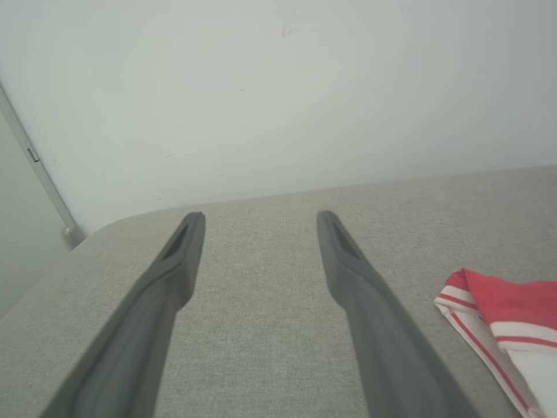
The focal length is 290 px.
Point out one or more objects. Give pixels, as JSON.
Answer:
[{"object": "shirt", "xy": [550, 302]}]

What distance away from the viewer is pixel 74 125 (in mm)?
668

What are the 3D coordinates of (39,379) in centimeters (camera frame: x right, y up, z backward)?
(-21.4, -15.3, -24.2)

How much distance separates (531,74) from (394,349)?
2.464 ft

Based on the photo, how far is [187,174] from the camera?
2.345 feet

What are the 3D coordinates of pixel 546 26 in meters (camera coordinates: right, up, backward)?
(0.512, 0.346, -0.506)

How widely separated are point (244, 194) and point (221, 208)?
0.247 m

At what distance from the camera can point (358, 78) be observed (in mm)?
575

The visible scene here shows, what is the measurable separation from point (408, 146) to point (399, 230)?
14.74 inches

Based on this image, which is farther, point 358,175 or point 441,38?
point 358,175

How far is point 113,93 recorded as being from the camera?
0.622 m

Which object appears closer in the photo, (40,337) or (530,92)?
(40,337)

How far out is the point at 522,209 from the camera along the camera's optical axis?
337 mm

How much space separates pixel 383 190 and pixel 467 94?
33.8 cm

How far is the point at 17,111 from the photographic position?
66.0cm

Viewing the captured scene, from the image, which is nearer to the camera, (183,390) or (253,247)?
(183,390)

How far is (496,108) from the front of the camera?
58.6 cm

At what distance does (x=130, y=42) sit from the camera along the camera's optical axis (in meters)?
0.567
